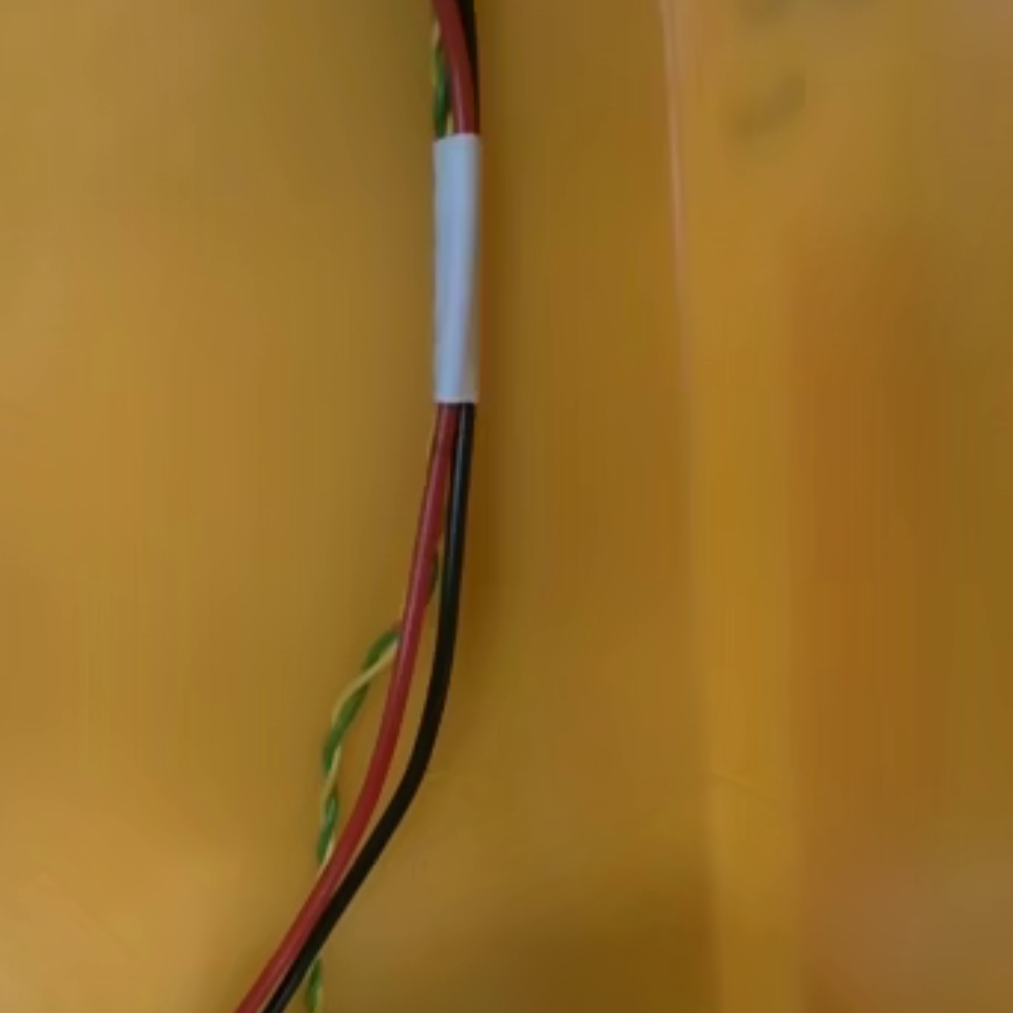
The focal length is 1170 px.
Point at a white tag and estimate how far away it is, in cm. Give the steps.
Location: (460, 161)
Endpoints: (456, 137), (456, 401)
Size in pixels = 401 - 137 = 264 px
Real size ~ 2.3 cm
Distance from the camera = focal length * real size / size in pixels = 1170 * 2.3 / 264 = 10.2 cm
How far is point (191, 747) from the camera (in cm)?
12.3
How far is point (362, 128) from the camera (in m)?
0.107
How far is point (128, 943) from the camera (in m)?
0.130
